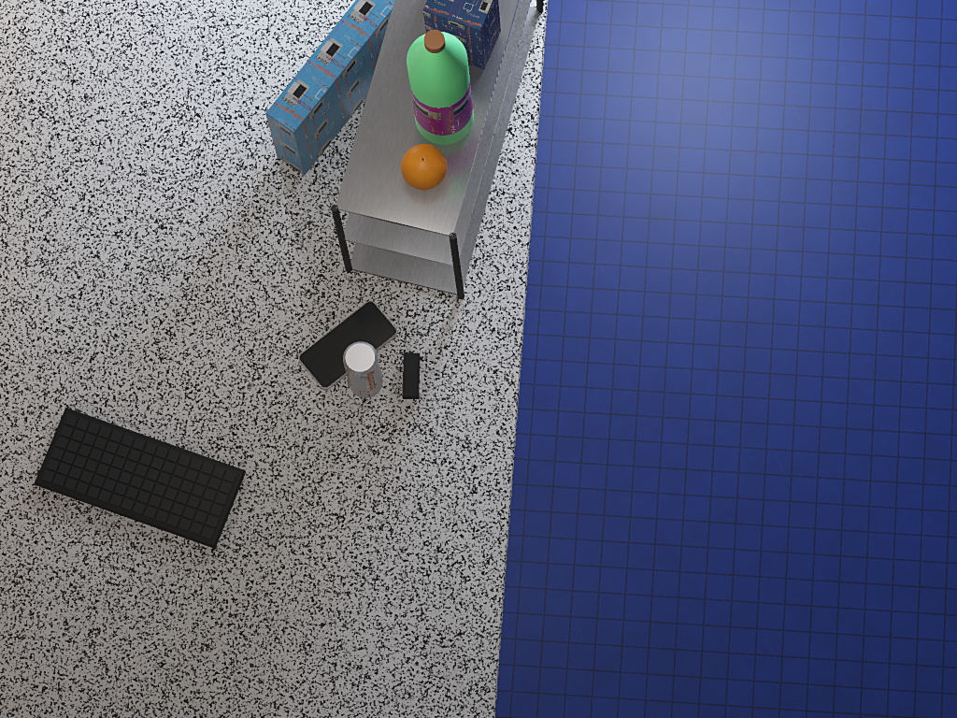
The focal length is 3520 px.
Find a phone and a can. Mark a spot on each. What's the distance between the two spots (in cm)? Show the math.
Phone: pixel (342, 336), depth ≈ 549.2 cm
Can: pixel (363, 369), depth ≈ 534.3 cm
Offset in the image plane ≈ 6.4 cm
Depth offset = 549.2 - 534.3 = 14.9 cm
Distance = sqrt(offset in the image plane^2 + depth offset^2) = sqrt(6.4^2 + 14.9^2) = 16.2 cm
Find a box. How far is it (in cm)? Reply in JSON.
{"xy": [466, 24], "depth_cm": 516.0}
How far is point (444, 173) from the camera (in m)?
5.221
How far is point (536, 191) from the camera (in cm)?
629.4
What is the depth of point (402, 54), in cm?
532.0
